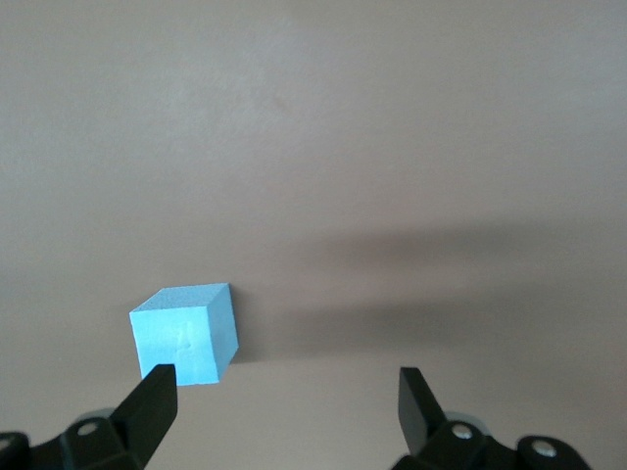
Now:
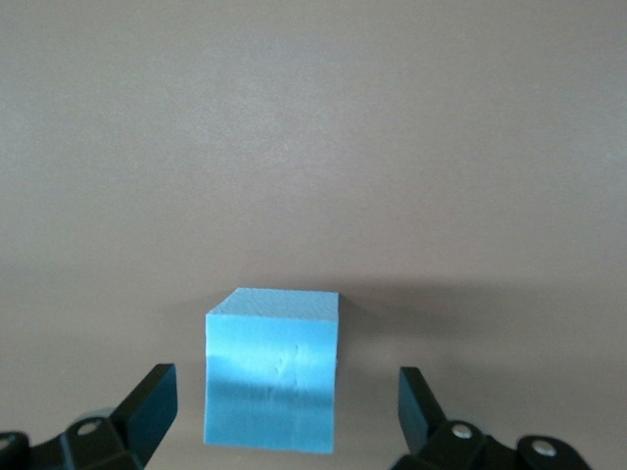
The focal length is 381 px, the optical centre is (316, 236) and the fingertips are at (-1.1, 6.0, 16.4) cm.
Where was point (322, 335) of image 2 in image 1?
[199, 319]
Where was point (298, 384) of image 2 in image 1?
[191, 359]
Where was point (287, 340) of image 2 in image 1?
[180, 325]
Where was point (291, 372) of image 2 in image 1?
[185, 350]
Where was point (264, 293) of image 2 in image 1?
[176, 290]
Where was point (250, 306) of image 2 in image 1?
[160, 302]
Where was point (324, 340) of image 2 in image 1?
[201, 323]
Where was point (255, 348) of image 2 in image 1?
[162, 334]
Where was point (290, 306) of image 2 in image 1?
[186, 299]
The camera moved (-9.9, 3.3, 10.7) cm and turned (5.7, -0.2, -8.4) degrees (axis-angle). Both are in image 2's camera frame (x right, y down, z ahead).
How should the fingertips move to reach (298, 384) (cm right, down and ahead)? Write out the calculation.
Match in image 1: (191, 359)
Lens distortion: small
Without the rotation = (191, 359) rotated by (-5.7, 0.2, 8.4) degrees = (168, 382)
Parallax in x = 168 - 298 = -130 px
Pixels from centre = 168 - 316 = -148 px
Depth = (focal length * move right - pixels from centre * move ahead) / parallax = (381 * (-9.9) - (-148) * 10.7) / (-130) = (-3771.9 - (-1583.6)) / (-130) = -2188.3 / (-130) = 16.8 cm
Right of the camera = (x - centre x) * depth / focal length = (298 - 316) * 16.8 / 381 = -0.8 cm
Down from the camera = (y - centre y) * depth / focal length = (384 - 236) * 16.8 / 381 = 6.5 cm
Offset = (right, down, depth) - fingertips = (-0.8, 6.5, 16.8) - (-1.1, 6.0, 16.4) = (0.3, 0.5, 0.4) cm
Would closing now pinch that exact spot? yes
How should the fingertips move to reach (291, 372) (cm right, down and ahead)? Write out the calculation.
Match in image 1: (185, 350)
Lens distortion: small
Without the rotation = (185, 350) rotated by (-5.7, 0.2, 8.4) degrees = (164, 371)
Parallax in x = 164 - 291 = -127 px
Pixels from centre = 164 - 316 = -152 px
Depth = (focal length * move right - pixels from centre * move ahead) / parallax = (381 * (-9.9) - (-152) * 10.7) / (-127) = (-3771.9 - (-1626.4)) / (-127) = -2145.5 / (-127) = 16.9 cm
Right of the camera = (x - centre x) * depth / focal length = (291 - 316) * 16.9 / 381 = -1.1 cm
Down from the camera = (y - centre y) * depth / focal length = (372 - 236) * 16.9 / 381 = 6.0 cm
Offset = (right, down, depth) - fingertips = (-1.1, 6.0, 16.9) - (-1.1, 6.0, 16.4) = (0.0, 0.0, 0.5) cm
Would closing now pinch that exact spot? maybe
